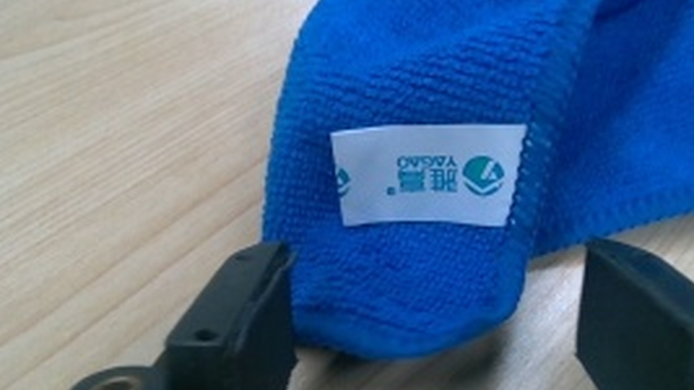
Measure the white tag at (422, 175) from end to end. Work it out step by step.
Real size ≈ 3.8 cm
Edges: (336, 175), (515, 175)
Apparent size = 515 - 336 = 179 px
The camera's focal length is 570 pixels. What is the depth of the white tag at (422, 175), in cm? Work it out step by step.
Distance = focal length * real size / apparent size = 570 * 3.8 / 179 = 12.1 cm
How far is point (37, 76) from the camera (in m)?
0.17
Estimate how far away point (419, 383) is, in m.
0.12
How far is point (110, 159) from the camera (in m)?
0.15
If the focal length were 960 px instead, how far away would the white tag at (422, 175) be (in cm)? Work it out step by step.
Distance = focal length * real size / apparent size = 960 * 3.8 / 179 = 20.4 cm
